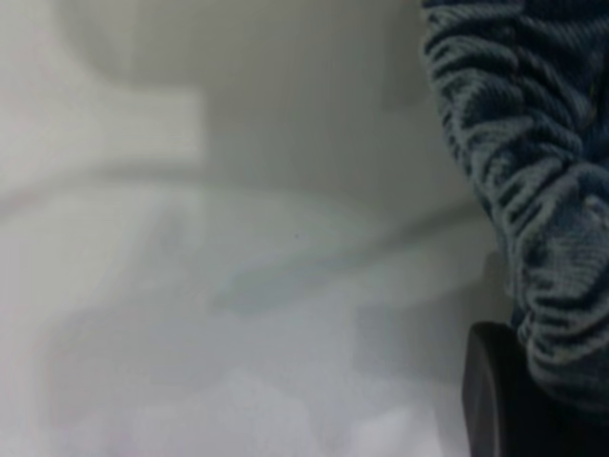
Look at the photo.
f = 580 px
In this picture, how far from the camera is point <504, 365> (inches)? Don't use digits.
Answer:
Four inches.
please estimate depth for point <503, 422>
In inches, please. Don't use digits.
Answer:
Four inches.
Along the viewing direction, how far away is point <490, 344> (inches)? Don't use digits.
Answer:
Five inches.
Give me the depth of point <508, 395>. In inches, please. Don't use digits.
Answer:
Four inches.
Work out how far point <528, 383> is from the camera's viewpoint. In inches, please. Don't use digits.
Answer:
Four inches.
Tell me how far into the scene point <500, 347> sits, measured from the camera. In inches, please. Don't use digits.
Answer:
Four inches.
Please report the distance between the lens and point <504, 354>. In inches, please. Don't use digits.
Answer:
Four inches.
